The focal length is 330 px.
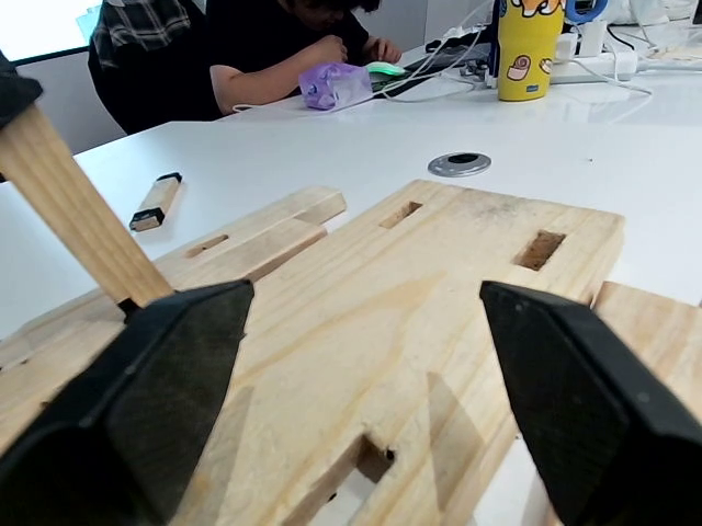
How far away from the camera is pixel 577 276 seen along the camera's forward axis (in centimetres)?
14.3

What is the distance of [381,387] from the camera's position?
11.6 centimetres

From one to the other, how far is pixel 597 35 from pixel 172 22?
1127 mm

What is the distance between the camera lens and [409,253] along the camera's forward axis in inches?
7.01

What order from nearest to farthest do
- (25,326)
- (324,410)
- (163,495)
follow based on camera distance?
(163,495) → (324,410) → (25,326)

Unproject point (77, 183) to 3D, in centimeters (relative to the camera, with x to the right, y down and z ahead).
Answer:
(-12.3, -4.2, 14.7)

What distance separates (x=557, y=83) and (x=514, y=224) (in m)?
0.50

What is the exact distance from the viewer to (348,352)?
13.2cm

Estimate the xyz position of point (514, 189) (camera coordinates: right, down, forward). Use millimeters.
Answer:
(128, -72, 267)

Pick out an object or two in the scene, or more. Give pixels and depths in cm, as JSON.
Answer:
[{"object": "crossbar", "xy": [68, 208], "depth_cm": 14.7}]

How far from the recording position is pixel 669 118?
0.34m

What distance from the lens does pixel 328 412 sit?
11.2 centimetres

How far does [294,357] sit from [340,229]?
0.333ft

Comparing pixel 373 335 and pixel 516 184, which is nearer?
pixel 373 335

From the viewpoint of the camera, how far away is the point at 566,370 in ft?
0.20

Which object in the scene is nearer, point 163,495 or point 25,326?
point 163,495

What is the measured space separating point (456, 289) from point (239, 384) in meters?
0.10

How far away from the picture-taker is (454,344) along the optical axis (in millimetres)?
126
